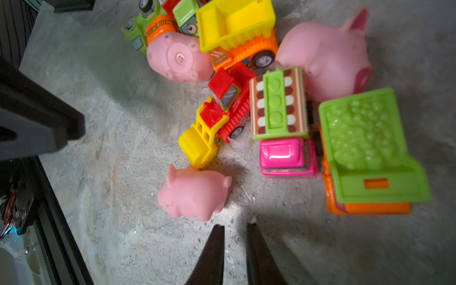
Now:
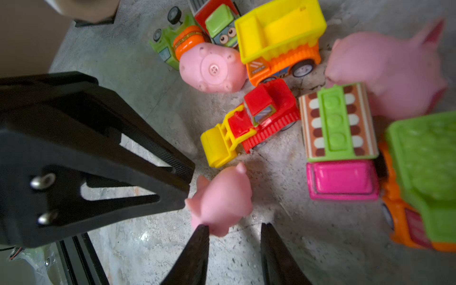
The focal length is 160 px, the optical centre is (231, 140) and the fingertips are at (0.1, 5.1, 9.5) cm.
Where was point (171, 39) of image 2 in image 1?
[143, 27]
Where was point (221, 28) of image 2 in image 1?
[188, 17]
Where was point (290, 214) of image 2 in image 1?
[249, 195]
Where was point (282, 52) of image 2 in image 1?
[239, 42]
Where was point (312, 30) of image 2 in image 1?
[264, 21]
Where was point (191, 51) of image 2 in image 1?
[157, 40]
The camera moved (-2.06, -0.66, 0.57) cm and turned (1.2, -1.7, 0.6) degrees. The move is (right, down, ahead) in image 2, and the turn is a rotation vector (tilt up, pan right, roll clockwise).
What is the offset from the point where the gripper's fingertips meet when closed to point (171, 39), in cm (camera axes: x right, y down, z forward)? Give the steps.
Match in image 1: (143, 27)
Lens distortion: small
With the camera's turn undone = (143, 27) rotated by (-1.2, 1.7, -0.6) degrees = (149, 35)
Parallax in x = 149 - 171 = -22 px
Pixels from centre = 149 - 231 = -82 px
Depth = (focal length × move right - pixels from centre × move ahead) / parallax = (160 × (-2.06) - (-82) × 0.57) / (-22) = (-329.6 - (-46.74)) / (-22) = -282.86 / (-22) = 12.9 cm
Right of the camera ≈ -4.8 cm
Down from the camera ≈ -7.6 cm
Offset = (right, down, depth) - fingertips = (-4.8, -7.6, 12.9) - (0.1, 5.1, 9.5) = (-4.9, -12.7, 3.4) cm
Would the fingertips close on that exact spot? no
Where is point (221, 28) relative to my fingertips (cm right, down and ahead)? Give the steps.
Match in image 1: (188, 17)
Lens distortion: small
With the camera's turn undone = (188, 17) rotated by (-1.2, 1.7, -0.6) degrees = (192, 24)
Parallax in x = 192 - 221 = -29 px
Pixels from centre = 192 - 231 = -39 px
Depth = (focal length × move right - pixels from centre × move ahead) / parallax = (160 × (-2.06) - (-39) × 0.57) / (-29) = (-329.6 - (-22.23)) / (-29) = -307.37 / (-29) = 10.6 cm
Right of the camera ≈ -0.7 cm
Down from the camera ≈ -7.0 cm
Offset = (right, down, depth) - fingertips = (-0.7, -7.0, 10.6) - (0.1, 5.1, 9.5) = (-0.8, -12.1, 1.1) cm
Would the fingertips close on that exact spot? no
